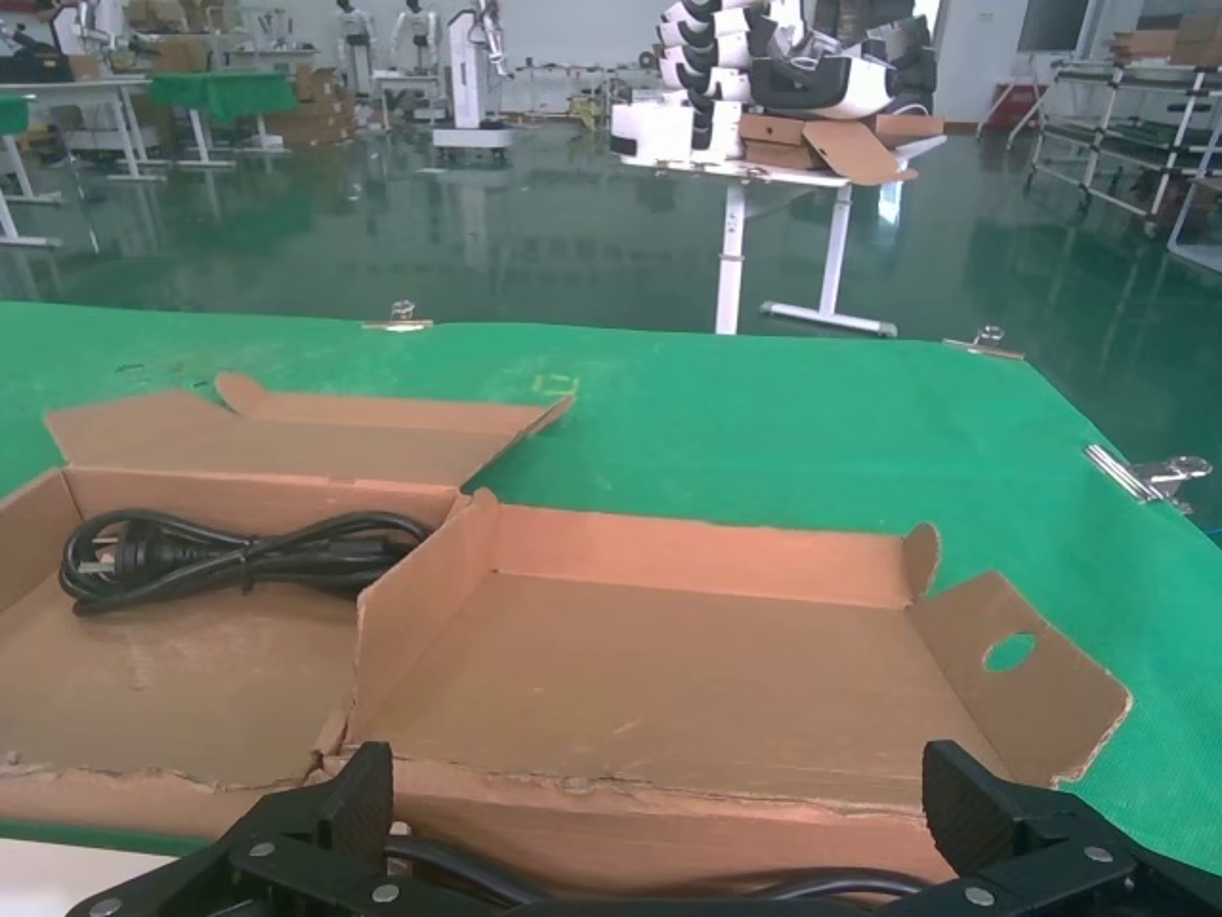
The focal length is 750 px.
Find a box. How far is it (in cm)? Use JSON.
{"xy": [621, 705], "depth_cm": 30.5}
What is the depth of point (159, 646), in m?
0.374
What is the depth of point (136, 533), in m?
0.386
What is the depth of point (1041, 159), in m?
4.854
